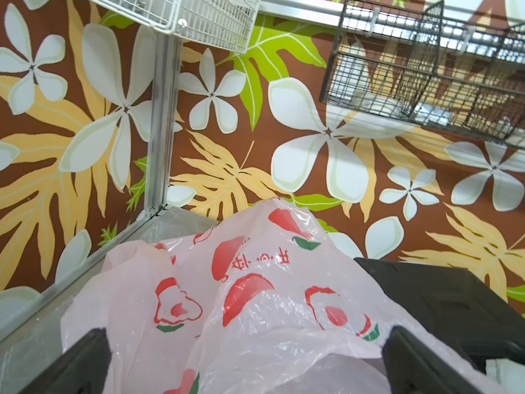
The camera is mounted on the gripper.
[INFO] jaw tip to the white bag at x=223, y=309 distance: 14.6 cm
